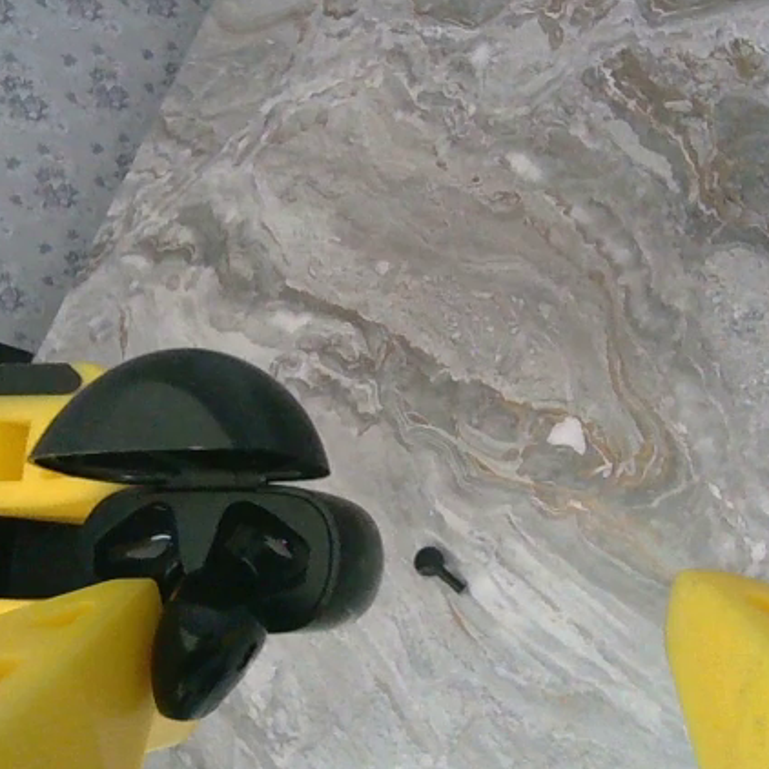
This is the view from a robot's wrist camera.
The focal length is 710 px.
Operator: To line the hand up with the lid, how far left or right, and how far up or down? [cm] Leave out the unit. Positive means right and up.
Robot: (-3, 2)
Operator: Please report the distance between the fingertips and the earbud. [cm] Leave out the unit.
Robot: 3
Operator: Along the line the hand is pointing, how far ahead of the fingertips does the lid lie? [cm] Leave out the unit.
Robot: 1
Operator: Before grasping the charging case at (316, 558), does the gripper need to go left?
Robot: yes
